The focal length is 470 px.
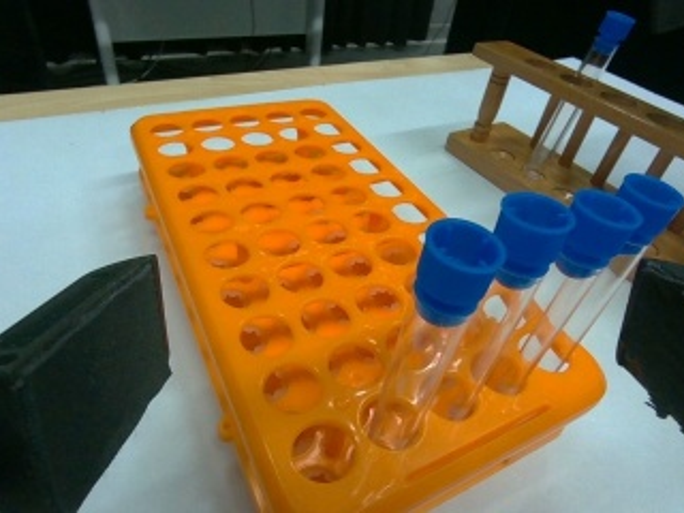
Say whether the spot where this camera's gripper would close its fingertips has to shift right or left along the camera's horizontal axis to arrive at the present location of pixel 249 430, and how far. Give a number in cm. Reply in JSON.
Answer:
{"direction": "left", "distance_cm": 3.8}

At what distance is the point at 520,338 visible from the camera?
144mm

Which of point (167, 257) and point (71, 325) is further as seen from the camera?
point (167, 257)

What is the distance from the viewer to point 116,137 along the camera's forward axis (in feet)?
1.108

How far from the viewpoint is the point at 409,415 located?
0.129 meters

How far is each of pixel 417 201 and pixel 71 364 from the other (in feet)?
0.627

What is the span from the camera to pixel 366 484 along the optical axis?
0.411 feet

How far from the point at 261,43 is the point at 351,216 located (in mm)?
2259

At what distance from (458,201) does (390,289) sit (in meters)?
0.165

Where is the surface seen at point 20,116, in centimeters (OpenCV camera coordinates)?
(-26.4, -11.5, 38.2)

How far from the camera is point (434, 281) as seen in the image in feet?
0.300

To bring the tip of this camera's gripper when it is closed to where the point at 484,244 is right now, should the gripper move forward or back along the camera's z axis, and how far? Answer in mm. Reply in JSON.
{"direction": "back", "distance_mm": 19}

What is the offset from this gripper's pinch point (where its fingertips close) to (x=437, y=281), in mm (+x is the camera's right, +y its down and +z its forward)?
(8, -3, -22)

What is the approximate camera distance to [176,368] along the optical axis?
201mm

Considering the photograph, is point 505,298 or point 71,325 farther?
point 505,298

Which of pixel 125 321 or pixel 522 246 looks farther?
pixel 522 246

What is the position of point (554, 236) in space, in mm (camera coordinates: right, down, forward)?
(46, -4, 99)

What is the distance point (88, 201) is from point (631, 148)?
451 millimetres

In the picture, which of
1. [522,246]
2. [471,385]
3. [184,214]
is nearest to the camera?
[522,246]

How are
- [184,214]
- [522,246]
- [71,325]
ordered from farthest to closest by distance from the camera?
[184,214] → [522,246] → [71,325]

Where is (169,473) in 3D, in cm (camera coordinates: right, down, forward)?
(-6.2, 7.9, 16.9)

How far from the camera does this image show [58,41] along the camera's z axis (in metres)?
1.841

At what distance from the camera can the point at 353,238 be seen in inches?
8.05

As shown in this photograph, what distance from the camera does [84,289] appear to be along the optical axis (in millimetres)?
73

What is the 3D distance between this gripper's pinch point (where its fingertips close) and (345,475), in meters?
0.055

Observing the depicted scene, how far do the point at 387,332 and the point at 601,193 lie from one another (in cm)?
8.3

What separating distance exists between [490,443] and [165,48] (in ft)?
7.372
